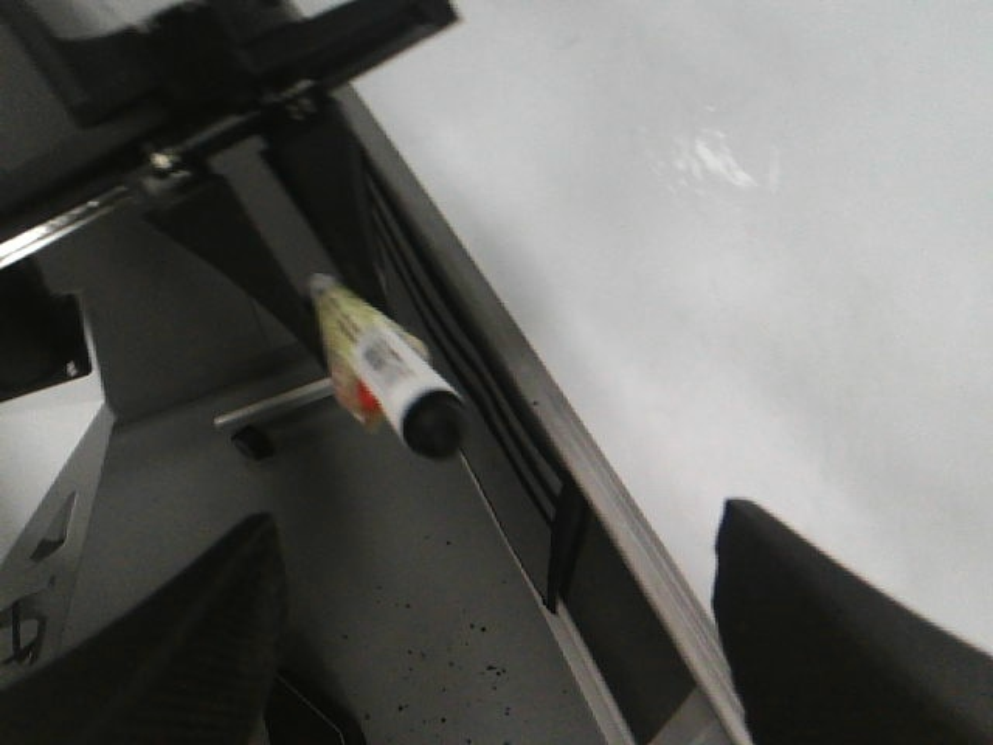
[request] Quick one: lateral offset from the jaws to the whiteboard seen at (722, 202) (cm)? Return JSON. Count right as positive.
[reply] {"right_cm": 10}
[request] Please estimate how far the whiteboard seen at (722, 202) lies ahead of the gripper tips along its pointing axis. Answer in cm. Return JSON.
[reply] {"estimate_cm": 24}
